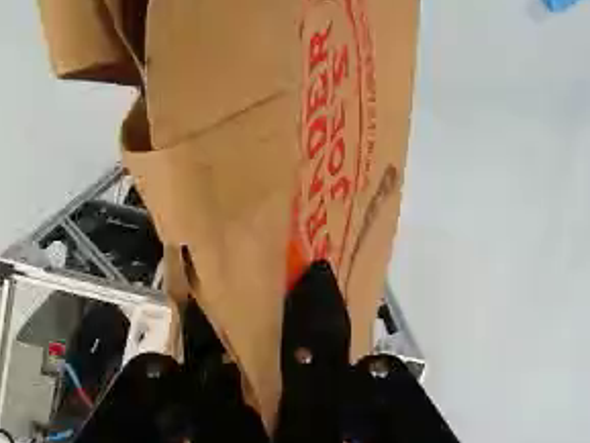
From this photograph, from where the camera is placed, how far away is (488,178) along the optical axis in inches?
45.38

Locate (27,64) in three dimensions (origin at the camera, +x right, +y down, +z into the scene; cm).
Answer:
(-60.8, -35.5, 103.2)

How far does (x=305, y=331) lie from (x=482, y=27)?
107.3cm

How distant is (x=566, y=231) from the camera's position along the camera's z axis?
1.21 m

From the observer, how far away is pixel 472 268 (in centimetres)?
123.1

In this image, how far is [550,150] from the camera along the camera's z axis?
1132mm

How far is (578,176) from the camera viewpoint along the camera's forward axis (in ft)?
3.80

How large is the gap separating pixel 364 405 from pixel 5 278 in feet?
1.69

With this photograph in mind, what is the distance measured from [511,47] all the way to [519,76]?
0.07 metres

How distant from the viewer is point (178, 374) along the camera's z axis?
13.2 cm

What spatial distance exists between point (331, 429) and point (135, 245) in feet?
2.17

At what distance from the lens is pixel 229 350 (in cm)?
12.3

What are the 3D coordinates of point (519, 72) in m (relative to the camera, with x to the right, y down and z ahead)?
(0.489, -0.328, 1.068)

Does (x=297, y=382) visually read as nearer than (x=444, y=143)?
Yes

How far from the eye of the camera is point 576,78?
1075 millimetres

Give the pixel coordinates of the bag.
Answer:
(295, 43)
